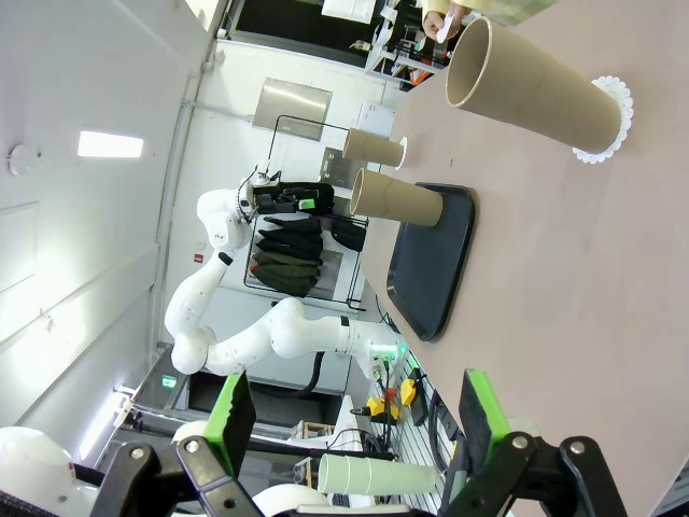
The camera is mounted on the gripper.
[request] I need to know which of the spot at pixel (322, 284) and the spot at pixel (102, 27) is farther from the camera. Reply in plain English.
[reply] I'd go with the spot at pixel (322, 284).
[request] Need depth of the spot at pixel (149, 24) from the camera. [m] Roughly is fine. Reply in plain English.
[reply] About 2.4m from the camera.
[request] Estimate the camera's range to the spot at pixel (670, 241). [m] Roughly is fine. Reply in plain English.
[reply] Somewhere near 0.2m.
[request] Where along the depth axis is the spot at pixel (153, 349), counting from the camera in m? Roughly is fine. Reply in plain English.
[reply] Somewhere near 4.4m.
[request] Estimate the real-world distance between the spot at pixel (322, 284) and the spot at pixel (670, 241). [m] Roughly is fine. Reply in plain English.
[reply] roughly 4.5m
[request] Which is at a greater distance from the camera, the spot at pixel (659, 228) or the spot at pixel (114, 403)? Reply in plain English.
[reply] The spot at pixel (114, 403).
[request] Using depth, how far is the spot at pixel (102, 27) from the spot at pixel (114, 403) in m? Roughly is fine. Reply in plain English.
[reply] About 3.4m.
